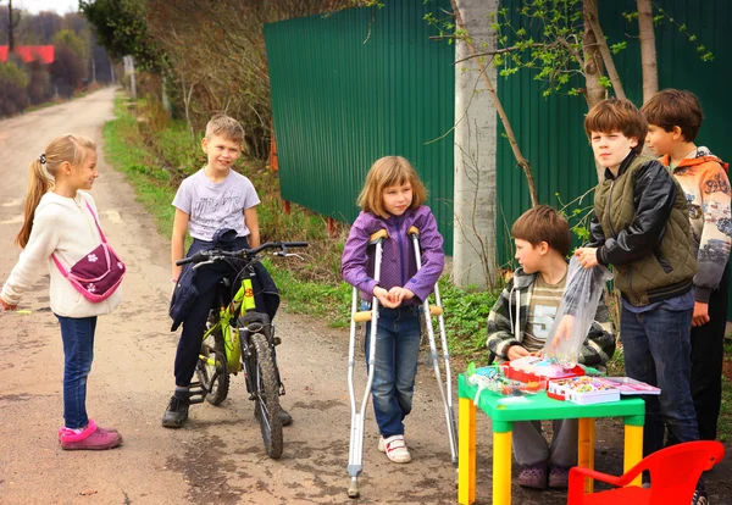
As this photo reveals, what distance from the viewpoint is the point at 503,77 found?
834cm

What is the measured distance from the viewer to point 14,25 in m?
79.1

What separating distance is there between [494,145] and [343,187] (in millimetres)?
3748

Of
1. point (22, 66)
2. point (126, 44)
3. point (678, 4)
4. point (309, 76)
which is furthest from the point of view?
point (22, 66)

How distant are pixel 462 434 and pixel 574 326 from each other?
72cm

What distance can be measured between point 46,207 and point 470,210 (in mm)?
4047

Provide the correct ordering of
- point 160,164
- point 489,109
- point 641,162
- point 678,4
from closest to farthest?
point 641,162 → point 678,4 → point 489,109 → point 160,164

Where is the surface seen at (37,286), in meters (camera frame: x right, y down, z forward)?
(-3.46, 0.35, 10.28)

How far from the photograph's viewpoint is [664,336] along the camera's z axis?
4.36m

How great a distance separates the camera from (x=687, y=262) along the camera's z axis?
4273mm

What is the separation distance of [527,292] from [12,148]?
87.7 ft

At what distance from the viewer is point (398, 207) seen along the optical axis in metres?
5.09

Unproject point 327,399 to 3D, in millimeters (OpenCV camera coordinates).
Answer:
(-252, 965, 6414)

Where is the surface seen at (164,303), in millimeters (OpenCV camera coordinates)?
(-1948, 488, 9422)

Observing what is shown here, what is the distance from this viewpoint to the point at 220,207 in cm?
587

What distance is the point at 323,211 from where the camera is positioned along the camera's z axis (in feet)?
41.1

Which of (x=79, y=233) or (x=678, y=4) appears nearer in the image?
(x=79, y=233)

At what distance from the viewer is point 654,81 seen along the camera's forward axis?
20.1ft

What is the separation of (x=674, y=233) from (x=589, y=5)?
9.37ft

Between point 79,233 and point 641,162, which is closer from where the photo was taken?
point 641,162

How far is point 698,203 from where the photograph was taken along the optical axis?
4.68 metres

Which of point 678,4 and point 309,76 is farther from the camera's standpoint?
point 309,76

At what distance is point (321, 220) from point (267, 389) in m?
7.62
